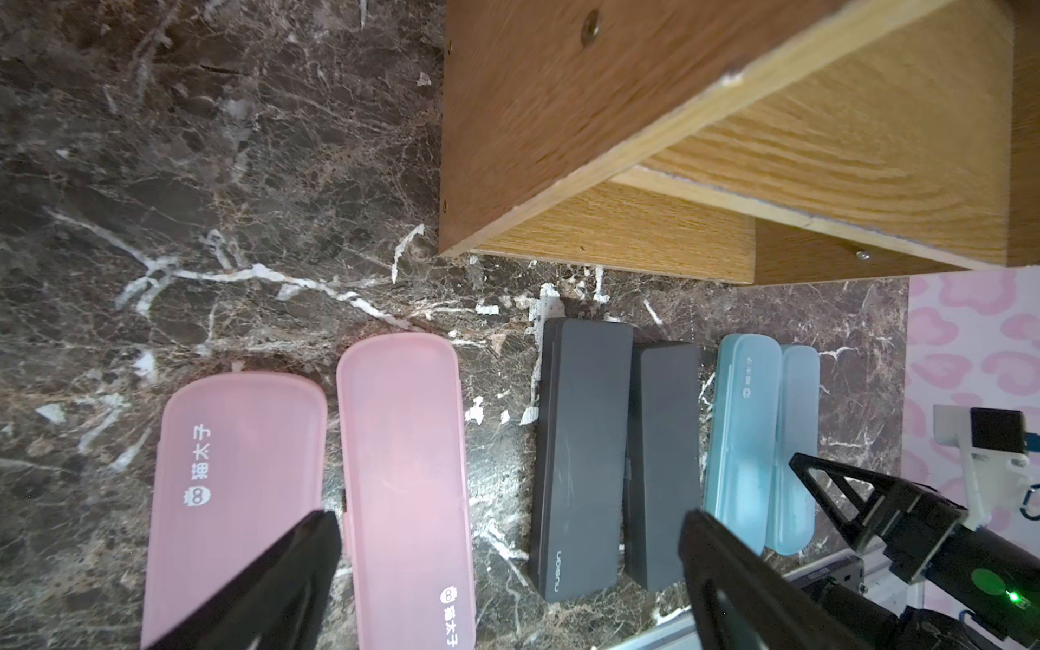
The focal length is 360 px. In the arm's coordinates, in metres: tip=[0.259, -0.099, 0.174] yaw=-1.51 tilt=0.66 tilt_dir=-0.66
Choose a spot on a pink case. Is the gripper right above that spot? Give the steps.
Pink case: at (406, 518)
Where the gripper would land: (403, 415)
Gap right in the picture ≈ 0.003 m
Gap up in the picture ≈ -0.060 m
Picture right, in the arm's axes = (cos(yaw), sin(yaw)) = (cos(-1.51), sin(-1.51)) = (0.061, -0.998)
Picture up, in the arm's axes = (-sin(yaw), cos(yaw)) = (0.998, 0.061)
Move = gap right × picture right + gap up × picture up = 0.003 × (0.061, -0.998) + (-0.060) × (0.998, 0.061) = (-0.060, -0.007) m
New position = tip + move = (0.259, -0.099) + (-0.060, -0.007) = (0.199, -0.106) m
Distance to move = √((-0.060)² + (-0.007)²) = 0.060 m
Lined up (within 0.02 m)? 0.060 ≥ 0.02, so no
